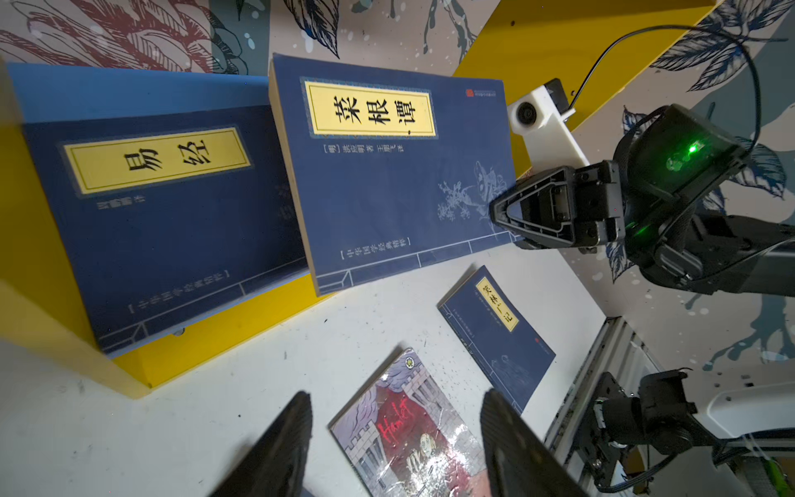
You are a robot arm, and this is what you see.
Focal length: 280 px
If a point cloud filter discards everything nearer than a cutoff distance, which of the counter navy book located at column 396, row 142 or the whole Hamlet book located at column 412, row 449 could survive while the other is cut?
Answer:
the whole Hamlet book
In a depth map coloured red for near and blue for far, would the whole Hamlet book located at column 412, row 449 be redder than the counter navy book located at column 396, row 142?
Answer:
no
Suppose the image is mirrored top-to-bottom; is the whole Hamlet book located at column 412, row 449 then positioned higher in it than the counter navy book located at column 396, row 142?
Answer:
yes
